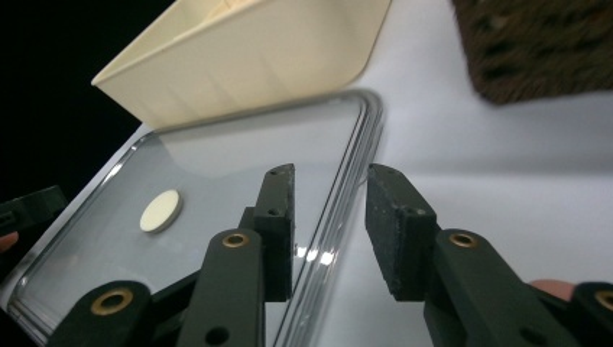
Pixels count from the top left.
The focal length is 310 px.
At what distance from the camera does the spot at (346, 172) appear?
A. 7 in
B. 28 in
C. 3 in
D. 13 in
A
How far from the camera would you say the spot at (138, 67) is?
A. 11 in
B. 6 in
A
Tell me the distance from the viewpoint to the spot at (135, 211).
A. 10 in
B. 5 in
A
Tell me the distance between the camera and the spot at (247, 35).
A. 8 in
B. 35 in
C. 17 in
A
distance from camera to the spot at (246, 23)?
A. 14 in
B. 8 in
B
